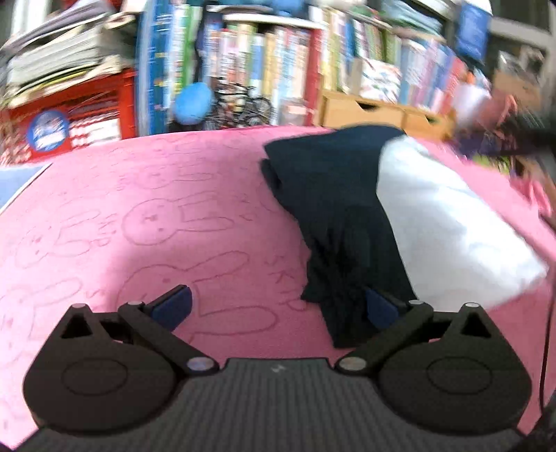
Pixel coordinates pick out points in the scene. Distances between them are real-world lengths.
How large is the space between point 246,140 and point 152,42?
0.250 m

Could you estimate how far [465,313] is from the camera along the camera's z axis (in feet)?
0.242

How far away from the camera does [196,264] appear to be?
185mm

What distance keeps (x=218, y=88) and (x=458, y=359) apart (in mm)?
513

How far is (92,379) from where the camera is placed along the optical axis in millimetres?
44

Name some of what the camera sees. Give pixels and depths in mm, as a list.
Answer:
- small model bicycle (240, 107): 476 mm
- blue ball (192, 107): 385 mm
- wooden drawer box (361, 109): 525 mm
- pink mat (146, 194): 260 mm
- red crate (72, 118): 320 mm

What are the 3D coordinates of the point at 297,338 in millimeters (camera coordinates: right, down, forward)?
(12, 67, 144)

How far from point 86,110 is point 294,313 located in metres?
0.455

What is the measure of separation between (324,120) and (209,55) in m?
0.272

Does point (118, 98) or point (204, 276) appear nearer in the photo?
point (204, 276)

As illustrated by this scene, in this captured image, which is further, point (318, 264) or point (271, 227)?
point (271, 227)

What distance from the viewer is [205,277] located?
176 millimetres

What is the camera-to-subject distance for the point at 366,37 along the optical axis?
0.491 meters

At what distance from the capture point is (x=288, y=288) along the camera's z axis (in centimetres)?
17.5

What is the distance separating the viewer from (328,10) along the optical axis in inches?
16.94

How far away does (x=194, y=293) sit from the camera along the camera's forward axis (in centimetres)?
16.4

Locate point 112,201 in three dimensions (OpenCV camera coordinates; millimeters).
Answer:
(-180, -27, 243)

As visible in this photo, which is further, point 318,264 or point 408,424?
point 318,264
